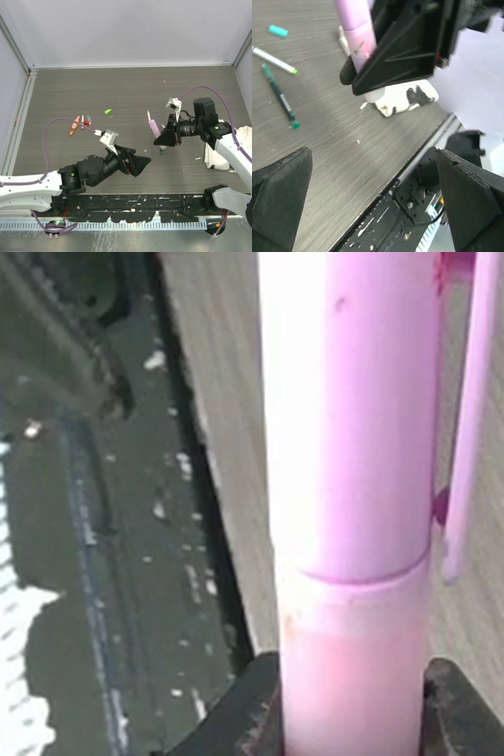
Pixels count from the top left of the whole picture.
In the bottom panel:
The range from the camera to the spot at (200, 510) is 44.2cm.
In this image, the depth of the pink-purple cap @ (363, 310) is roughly 8.6cm.
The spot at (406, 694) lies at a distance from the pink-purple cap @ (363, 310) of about 4.2cm.
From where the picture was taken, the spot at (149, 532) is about 45.5cm away.
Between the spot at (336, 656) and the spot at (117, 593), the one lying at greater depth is the spot at (117, 593).
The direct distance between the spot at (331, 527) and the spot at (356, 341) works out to 1.9cm.
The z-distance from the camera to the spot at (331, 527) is 9.9cm.
